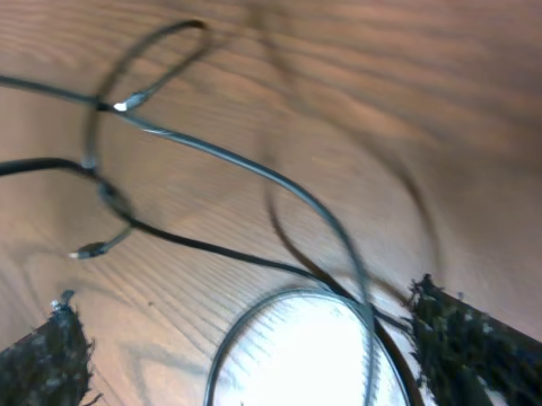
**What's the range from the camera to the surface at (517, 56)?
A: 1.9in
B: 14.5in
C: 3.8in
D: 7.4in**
D

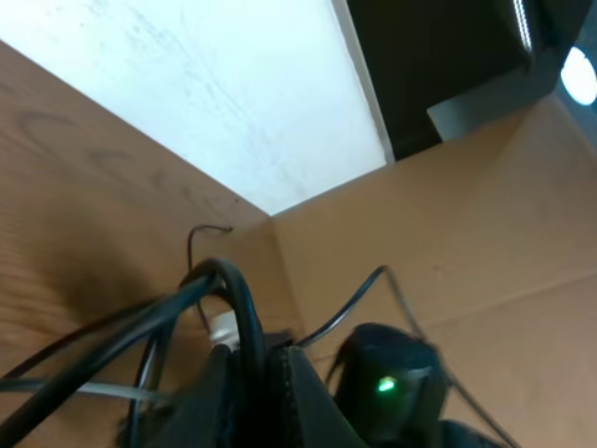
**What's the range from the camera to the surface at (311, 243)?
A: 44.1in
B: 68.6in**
A

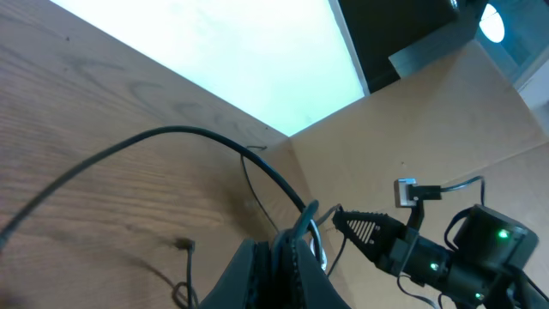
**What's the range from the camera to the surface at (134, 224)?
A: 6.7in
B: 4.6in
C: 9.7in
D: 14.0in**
D

